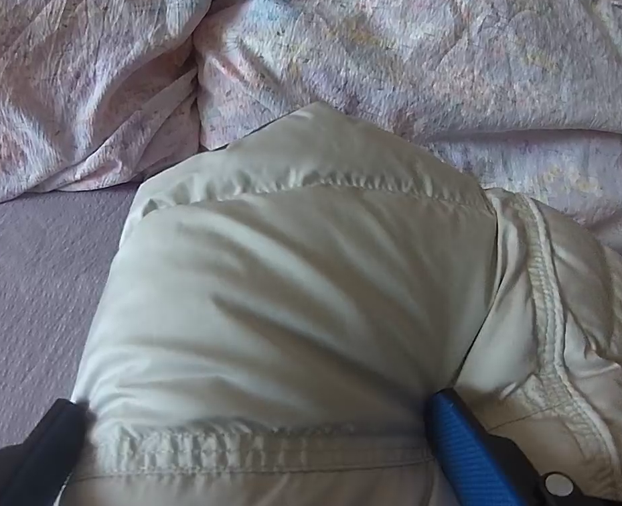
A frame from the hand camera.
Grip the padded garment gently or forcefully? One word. Gently
Estimate how far from the lens point (503, 76) is. (Unit: meters) The camera is separated from point (503, 76) by 0.273m.
What distance is point (176, 105) from the camera at in meters? The distance between the lens and point (176, 105) is 0.275m.
Which is further into the scene, point (268, 475) or point (461, 371)? For point (268, 475) versus point (461, 371), the deeper object is point (461, 371).
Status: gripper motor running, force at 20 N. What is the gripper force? 20 N
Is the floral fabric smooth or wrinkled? Wrinkled
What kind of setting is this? On a bed or similar soft furnishing
